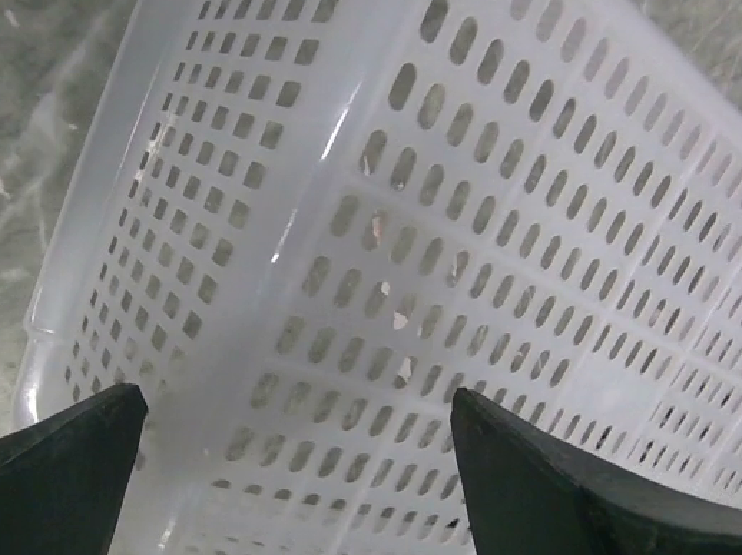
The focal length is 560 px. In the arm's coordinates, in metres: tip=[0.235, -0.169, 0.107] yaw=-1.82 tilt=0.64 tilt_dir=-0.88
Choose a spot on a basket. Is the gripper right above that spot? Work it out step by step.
Basket: at (434, 271)
Where the gripper would land: (322, 402)
Offset right in the image ~ 0.028 m
Offset up in the image ~ 0.034 m
Image right, in the arm's axes = (cos(yaw), sin(yaw)) = (cos(-1.82), sin(-1.82)) = (-0.247, -0.969)
Image up, in the arm's axes = (-sin(yaw), cos(yaw)) = (0.969, -0.247)
Move = offset right * image right + offset up * image up = 0.028 * (-0.247, -0.969) + 0.034 * (0.969, -0.247) = (0.026, -0.036) m
Goal = tip + move = (0.235, -0.169) + (0.026, -0.036) = (0.261, -0.205) m
Distance to move = sqrt(0.026**2 + (-0.036)**2) = 0.044 m
Lined up (within 0.02 m)? 0.044 >= 0.02, so no
